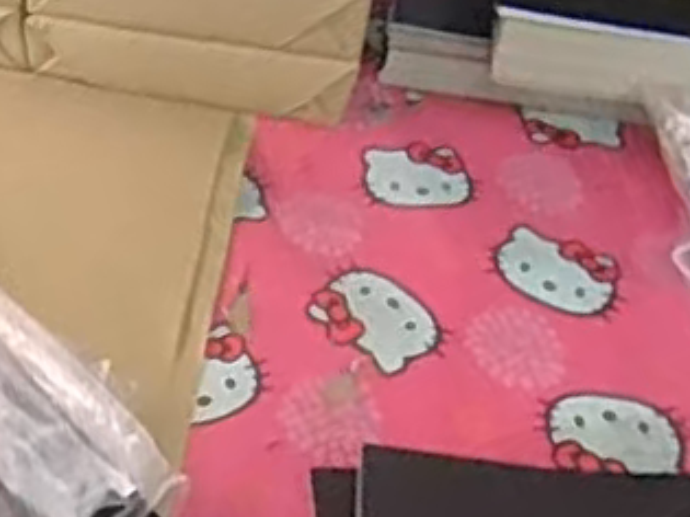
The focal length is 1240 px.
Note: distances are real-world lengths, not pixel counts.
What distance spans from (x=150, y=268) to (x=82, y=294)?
53 mm

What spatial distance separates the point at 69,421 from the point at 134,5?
0.367 meters

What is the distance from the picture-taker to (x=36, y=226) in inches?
40.04

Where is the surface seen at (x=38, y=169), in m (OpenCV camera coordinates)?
(-0.253, -0.072, 1.000)

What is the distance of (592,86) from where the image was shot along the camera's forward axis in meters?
0.933

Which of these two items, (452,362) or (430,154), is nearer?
(452,362)

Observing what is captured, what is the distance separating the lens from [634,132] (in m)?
1.007

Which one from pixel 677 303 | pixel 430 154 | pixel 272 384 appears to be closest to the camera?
pixel 272 384

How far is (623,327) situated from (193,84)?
14.29 inches

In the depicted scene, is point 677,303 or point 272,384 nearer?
point 272,384

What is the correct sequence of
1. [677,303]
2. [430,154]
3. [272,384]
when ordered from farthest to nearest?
[430,154] > [677,303] > [272,384]

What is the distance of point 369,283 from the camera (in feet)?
2.788

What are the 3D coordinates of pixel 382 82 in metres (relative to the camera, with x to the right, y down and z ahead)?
(0.029, -0.144, 1.016)

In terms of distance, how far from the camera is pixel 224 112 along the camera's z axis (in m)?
0.969

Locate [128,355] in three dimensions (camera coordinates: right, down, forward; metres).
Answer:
(-0.139, 0.062, 0.787)

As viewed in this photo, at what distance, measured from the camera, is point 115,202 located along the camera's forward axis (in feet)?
3.318

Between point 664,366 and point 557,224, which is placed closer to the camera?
point 664,366

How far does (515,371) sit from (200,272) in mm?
213

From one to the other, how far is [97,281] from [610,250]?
14.38 inches

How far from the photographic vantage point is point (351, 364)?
80.3cm

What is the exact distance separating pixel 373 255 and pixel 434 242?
48 millimetres

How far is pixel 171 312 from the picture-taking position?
82.1cm

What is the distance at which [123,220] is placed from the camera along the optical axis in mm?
1016
